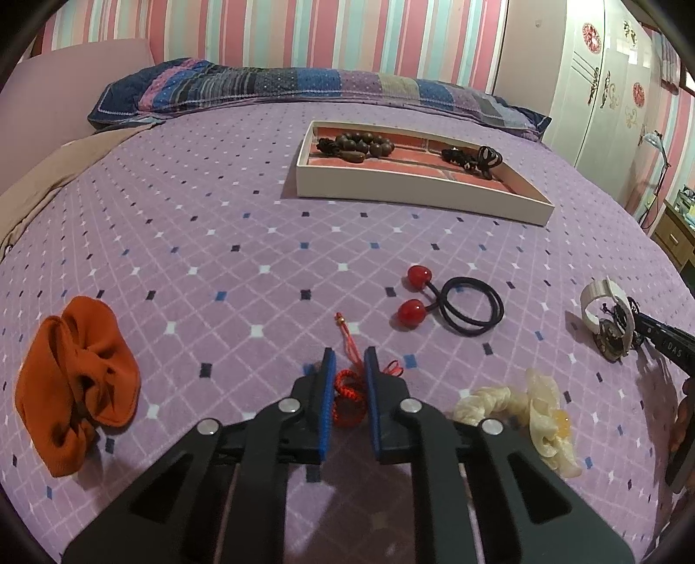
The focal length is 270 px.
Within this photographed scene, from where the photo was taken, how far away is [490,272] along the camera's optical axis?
0.663 feet

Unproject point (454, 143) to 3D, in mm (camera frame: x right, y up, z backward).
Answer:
(205, 272, -435)

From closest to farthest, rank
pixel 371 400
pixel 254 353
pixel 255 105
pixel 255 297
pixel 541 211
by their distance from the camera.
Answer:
pixel 371 400
pixel 254 353
pixel 255 297
pixel 541 211
pixel 255 105

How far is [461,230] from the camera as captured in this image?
24.7 centimetres

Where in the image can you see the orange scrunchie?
(78, 382)

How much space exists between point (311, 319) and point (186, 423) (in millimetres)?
90

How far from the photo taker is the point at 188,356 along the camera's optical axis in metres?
0.123

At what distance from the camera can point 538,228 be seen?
0.940 ft

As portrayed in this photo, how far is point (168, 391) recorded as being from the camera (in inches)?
4.21

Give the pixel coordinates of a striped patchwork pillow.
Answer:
[269, 85]

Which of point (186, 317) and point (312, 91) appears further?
point (312, 91)

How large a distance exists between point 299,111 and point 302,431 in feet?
2.669

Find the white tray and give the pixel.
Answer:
(416, 191)

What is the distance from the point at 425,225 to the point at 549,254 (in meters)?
0.160

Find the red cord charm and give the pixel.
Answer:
[347,385]

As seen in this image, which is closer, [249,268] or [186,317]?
[186,317]

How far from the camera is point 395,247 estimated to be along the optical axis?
0.212m

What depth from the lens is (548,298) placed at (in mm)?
186

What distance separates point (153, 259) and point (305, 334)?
144mm

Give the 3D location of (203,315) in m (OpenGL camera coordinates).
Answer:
(-0.086, -0.018, -0.143)

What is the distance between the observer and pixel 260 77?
765 millimetres
